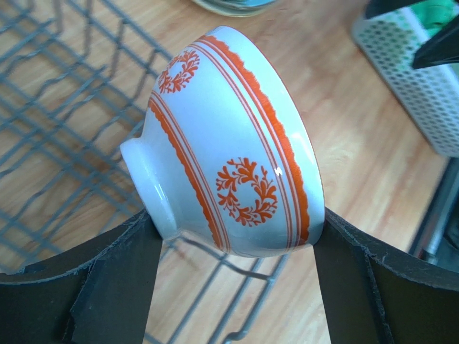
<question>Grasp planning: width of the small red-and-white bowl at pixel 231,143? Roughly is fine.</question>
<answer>About 7cm.</answer>
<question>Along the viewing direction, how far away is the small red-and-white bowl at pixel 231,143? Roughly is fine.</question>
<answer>About 10cm from the camera.</answer>
